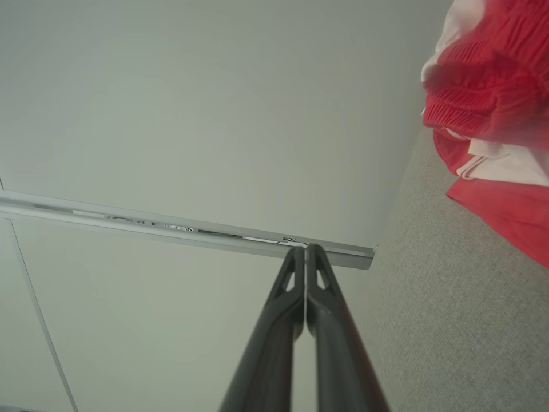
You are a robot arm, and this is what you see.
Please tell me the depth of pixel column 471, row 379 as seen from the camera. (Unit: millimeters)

173 mm

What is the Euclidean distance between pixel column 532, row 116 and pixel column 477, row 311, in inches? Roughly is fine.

5 in

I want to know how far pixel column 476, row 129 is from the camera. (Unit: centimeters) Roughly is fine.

14 cm

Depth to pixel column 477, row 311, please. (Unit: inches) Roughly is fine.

7 in

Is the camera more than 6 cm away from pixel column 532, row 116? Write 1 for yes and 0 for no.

1

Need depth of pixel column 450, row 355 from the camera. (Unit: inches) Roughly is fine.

8 in

